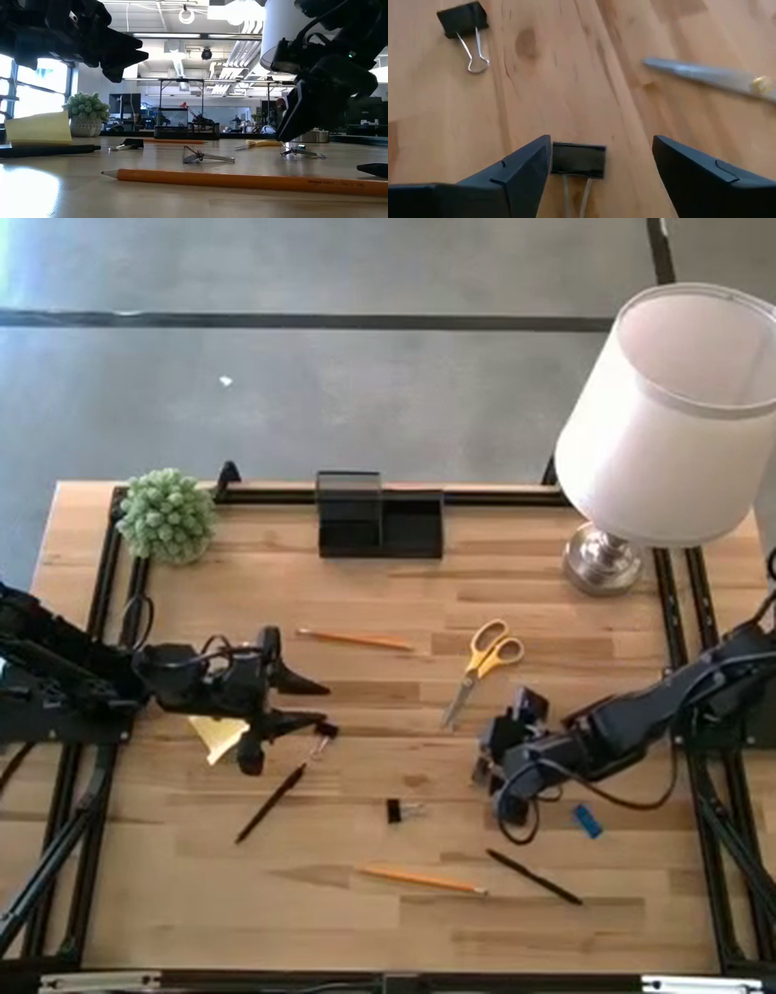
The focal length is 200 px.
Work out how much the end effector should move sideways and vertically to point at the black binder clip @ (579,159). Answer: 1.5 centimeters left and 1.7 centimeters down to line up with the black binder clip @ (579,159).
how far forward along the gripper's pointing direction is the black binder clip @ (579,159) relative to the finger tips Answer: Estimated 0.9 centimeters.
